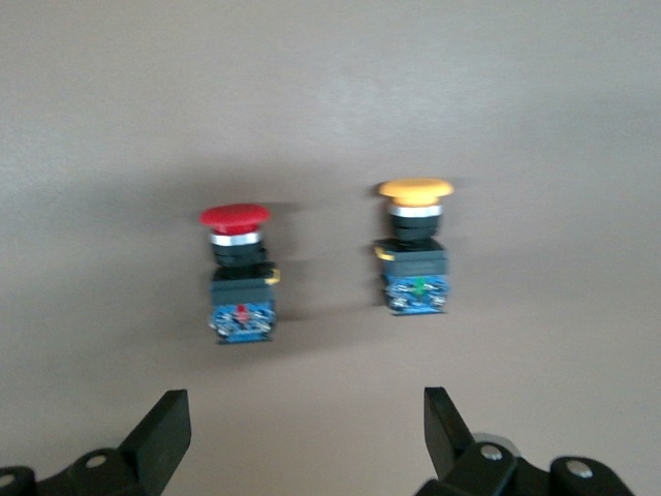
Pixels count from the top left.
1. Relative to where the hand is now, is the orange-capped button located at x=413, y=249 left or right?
right
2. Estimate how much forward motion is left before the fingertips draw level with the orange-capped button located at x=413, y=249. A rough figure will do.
approx. 7 cm
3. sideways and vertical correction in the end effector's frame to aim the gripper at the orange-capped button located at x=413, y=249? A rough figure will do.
6 cm to the right, 5 cm up
